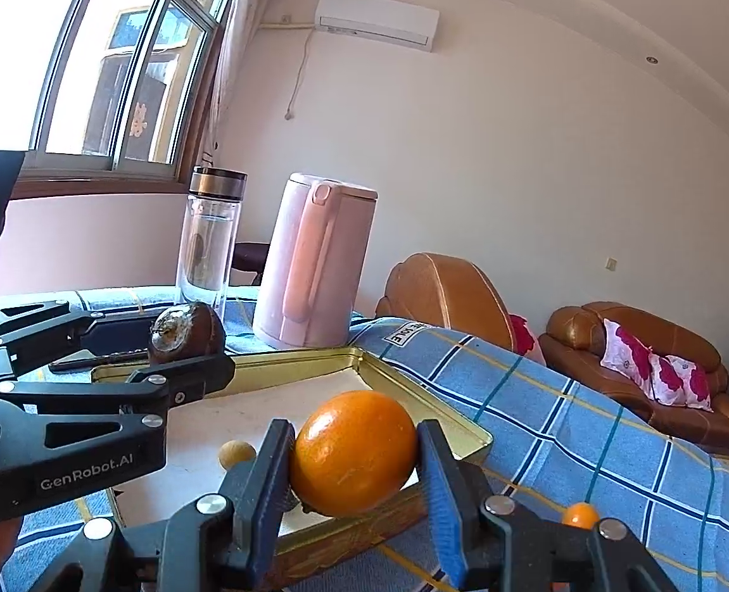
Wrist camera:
Q: Given 0.1 m, is the point at column 133, row 547 nearer the camera than that? (yes/no)
A: Yes.
Q: Compare the point at column 306, row 25 with the dark fruit located at column 185, row 331: which one is closer to the camera? Answer in a sentence.
A: Looking at the point at column 306, row 25 and the dark fruit located at column 185, row 331, the camera sits closer to the dark fruit located at column 185, row 331.
Q: Does the point at column 258, row 314 lie beyond 0.2 m of the camera? (yes/no)
A: Yes.
Q: Tell me how far into the scene the point at column 543, row 298 sits, measured from the camera. I need it in meters. Answer in a sentence.
A: The depth of the point at column 543, row 298 is 2.59 m.
Q: Depth reading at the point at column 330, row 76? I need it in meters. Answer in a sentence.
A: The camera sees the point at column 330, row 76 at a depth of 2.31 m.
Q: Find the real distance, not the image one, between the point at column 258, row 314 and the point at column 133, row 547. I need it in meters. Answer in a sentence.
A: As the crow flies, the point at column 258, row 314 to the point at column 133, row 547 is 0.48 m.
